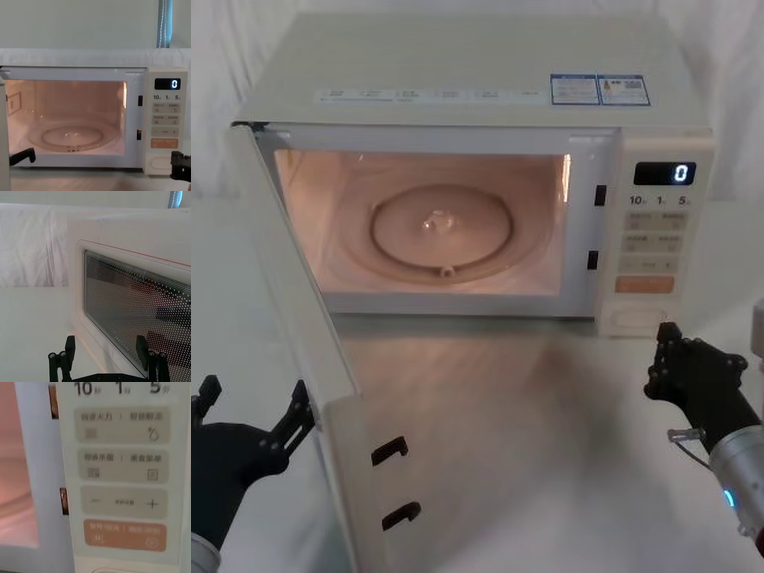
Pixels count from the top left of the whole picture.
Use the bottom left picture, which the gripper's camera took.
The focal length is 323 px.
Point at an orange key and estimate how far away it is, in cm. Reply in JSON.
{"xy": [124, 534], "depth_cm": 22.8}
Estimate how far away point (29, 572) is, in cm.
30.4
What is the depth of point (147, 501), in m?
0.21
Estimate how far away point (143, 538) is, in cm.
22.6
